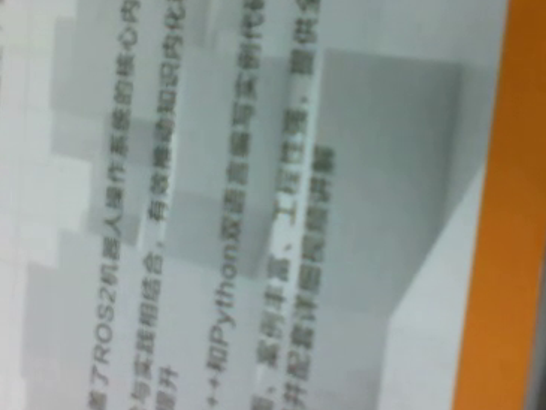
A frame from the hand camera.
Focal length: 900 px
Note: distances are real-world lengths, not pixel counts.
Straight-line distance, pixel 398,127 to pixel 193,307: 4.0 cm.
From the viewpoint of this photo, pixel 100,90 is 13.1 cm away.
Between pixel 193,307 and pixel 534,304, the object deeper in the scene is pixel 193,307.
